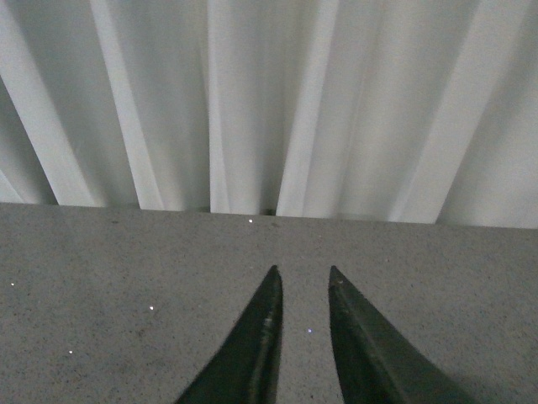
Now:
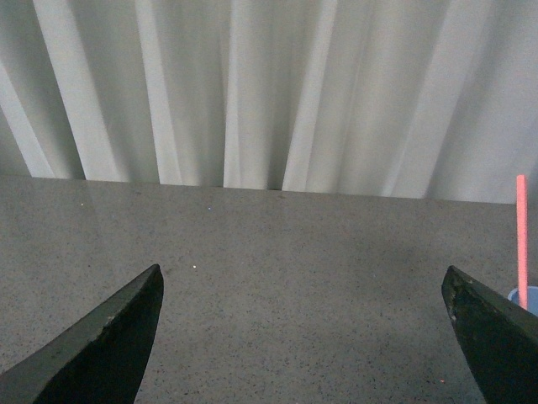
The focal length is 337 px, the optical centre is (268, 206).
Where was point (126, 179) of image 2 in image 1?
[102, 205]
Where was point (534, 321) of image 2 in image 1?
on the gripper
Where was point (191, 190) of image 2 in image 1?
[173, 218]
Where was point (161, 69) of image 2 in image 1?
[129, 88]
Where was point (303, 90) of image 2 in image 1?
[296, 109]
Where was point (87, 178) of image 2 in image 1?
[60, 204]
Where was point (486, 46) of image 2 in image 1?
[517, 55]
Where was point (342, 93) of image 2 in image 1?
[343, 111]
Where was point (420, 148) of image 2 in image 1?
[434, 171]
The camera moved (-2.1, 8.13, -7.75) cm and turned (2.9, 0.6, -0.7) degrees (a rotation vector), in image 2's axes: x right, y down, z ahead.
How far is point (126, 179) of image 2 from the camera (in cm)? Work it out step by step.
In image 1: (102, 205)
Lens distortion: small
Without the rotation = (102, 205) rotated by (-2.9, -0.6, 0.7) degrees = (97, 220)
Shift in y = 220 - 179 = 41 px
Pixels from centre = 220 - 206 = 14 px
Depth = (focal length · move down - pixels from centre · move ahead) / shift = (337 · 8.13 - 14 · (-7.75)) / 41 = (2739.81 - (-108.5)) / 41 = 2848.31 / 41 = 69.5 cm
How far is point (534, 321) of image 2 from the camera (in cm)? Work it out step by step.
In image 1: it moves with the camera, so can't triangulate
Depth by eye ≈ 7.4 cm
